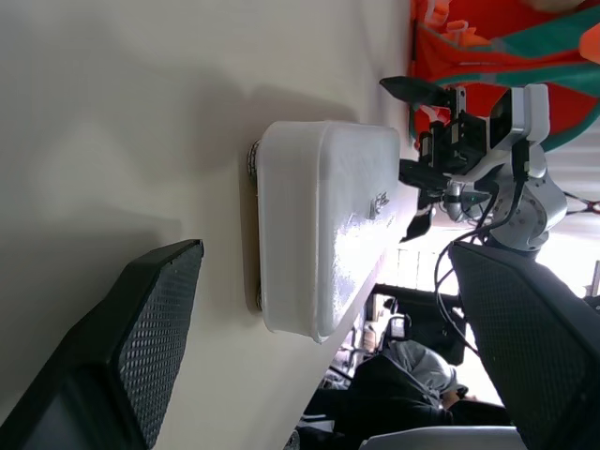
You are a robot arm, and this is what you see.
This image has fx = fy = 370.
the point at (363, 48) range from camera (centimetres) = 28
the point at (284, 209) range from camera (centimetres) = 13
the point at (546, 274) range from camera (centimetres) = 7
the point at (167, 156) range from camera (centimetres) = 10
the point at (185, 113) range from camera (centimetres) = 10
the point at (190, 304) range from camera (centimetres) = 9
